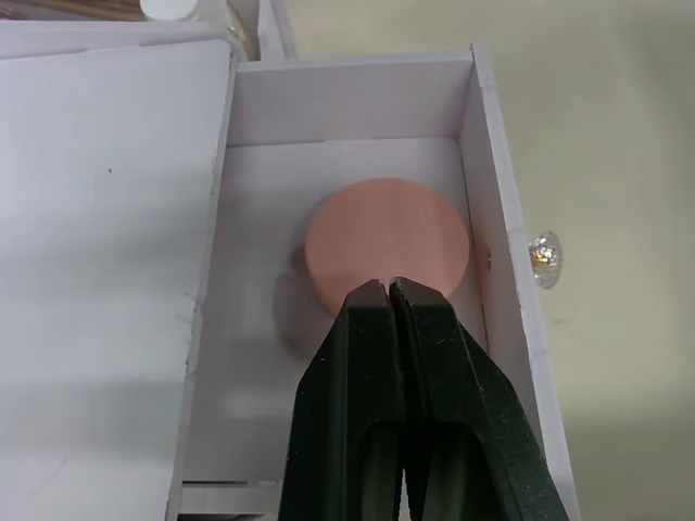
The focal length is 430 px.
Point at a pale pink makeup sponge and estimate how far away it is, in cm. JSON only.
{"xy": [382, 228], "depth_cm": 14.8}
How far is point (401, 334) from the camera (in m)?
0.074
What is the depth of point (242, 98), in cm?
16.1
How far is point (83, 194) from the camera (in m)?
0.139
